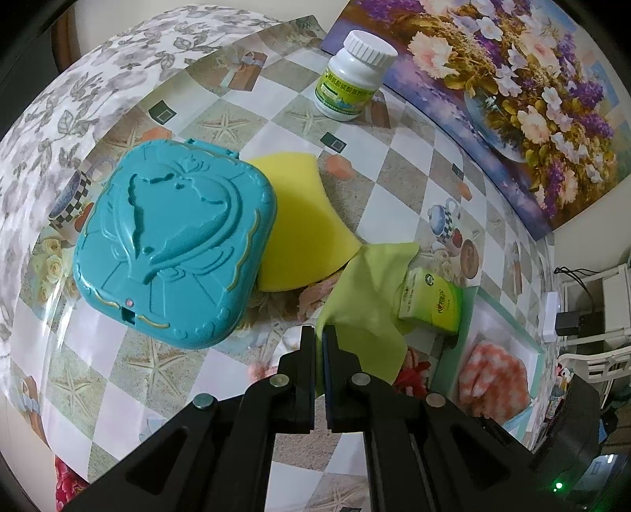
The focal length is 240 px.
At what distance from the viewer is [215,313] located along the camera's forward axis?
3.08 inches

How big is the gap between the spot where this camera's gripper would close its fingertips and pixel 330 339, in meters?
0.023

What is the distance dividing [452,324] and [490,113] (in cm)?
34.8

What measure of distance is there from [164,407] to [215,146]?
171 millimetres

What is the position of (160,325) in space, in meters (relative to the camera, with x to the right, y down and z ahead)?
(-0.054, 0.019, 0.071)

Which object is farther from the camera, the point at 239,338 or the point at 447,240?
the point at 447,240

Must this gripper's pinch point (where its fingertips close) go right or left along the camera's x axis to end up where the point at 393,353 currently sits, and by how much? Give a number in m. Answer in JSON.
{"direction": "right", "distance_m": 0.060}

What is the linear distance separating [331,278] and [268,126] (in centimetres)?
16.1

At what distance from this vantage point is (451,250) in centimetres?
25.0

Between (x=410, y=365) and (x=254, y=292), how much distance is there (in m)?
0.142

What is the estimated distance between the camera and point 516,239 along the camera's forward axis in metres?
0.326

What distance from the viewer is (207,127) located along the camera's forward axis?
0.180m

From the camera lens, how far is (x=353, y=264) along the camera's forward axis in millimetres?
169

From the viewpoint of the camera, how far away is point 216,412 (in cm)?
6.6

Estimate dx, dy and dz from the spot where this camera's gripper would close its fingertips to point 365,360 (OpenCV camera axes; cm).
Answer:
(3.4, 2.5, 2.1)

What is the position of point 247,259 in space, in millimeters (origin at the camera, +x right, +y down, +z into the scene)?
(-25, -4, 87)

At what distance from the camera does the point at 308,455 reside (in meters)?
0.153

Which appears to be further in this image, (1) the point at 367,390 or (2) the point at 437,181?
(2) the point at 437,181

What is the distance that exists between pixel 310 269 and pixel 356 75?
0.616ft

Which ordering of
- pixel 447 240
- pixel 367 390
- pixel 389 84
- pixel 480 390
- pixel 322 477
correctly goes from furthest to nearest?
pixel 389 84, pixel 447 240, pixel 480 390, pixel 322 477, pixel 367 390

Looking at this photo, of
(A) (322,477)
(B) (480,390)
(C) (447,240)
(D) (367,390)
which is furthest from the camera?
(C) (447,240)

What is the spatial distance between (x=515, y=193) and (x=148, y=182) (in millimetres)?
542

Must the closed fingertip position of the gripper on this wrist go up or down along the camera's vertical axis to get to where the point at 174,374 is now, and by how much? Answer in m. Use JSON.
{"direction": "down", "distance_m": 0.038}

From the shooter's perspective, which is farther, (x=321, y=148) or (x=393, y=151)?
(x=393, y=151)

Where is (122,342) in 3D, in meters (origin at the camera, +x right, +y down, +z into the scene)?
(-0.137, 0.052, 0.127)

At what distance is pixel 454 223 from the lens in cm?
26.2

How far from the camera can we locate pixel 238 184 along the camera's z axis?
0.090 meters
